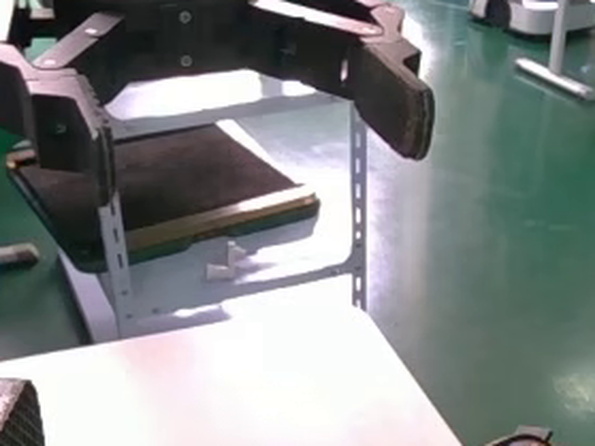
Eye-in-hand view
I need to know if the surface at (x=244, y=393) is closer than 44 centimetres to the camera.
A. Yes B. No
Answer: B.
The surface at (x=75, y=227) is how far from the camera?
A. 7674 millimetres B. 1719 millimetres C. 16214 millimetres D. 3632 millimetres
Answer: B.
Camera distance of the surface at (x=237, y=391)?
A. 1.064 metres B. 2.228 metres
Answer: A.
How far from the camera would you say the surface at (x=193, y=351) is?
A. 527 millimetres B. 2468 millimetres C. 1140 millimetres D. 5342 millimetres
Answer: C.
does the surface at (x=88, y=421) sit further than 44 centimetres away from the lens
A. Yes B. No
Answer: A.
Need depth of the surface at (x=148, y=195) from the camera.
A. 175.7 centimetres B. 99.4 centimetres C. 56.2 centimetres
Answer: A.
